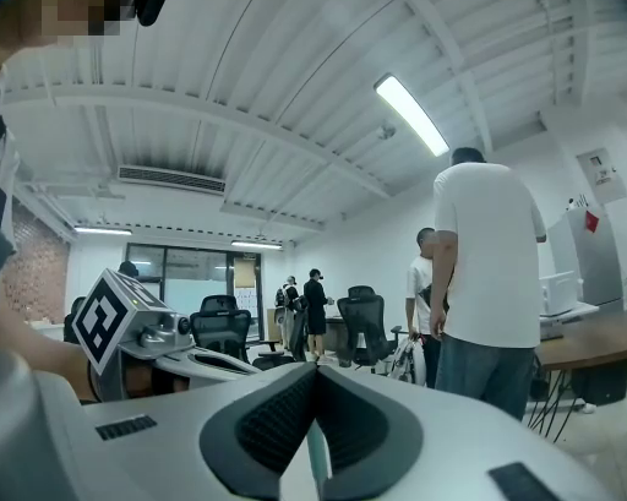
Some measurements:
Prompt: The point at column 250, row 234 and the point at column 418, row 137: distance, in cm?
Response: 412.1 centimeters

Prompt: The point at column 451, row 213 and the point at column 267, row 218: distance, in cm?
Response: 326.6 centimeters

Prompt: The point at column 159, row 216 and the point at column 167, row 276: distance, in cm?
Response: 143.9 centimeters

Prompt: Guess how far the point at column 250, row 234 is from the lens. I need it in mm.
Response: 4704 millimeters

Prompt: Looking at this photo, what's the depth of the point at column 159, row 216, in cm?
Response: 310.7 centimeters

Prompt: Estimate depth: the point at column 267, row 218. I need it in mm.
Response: 3526 millimeters

